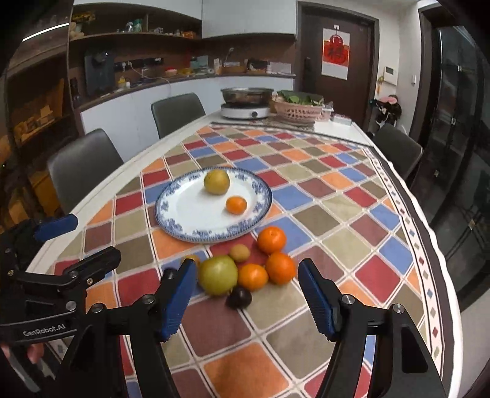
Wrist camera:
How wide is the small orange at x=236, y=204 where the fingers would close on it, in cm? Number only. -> 3.7
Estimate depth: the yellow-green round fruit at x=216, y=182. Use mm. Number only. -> 337
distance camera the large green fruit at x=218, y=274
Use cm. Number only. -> 19.4
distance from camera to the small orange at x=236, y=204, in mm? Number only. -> 311
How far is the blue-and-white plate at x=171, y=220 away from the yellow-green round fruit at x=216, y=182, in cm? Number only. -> 10.5
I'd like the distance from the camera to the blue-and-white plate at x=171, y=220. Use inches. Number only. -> 11.9
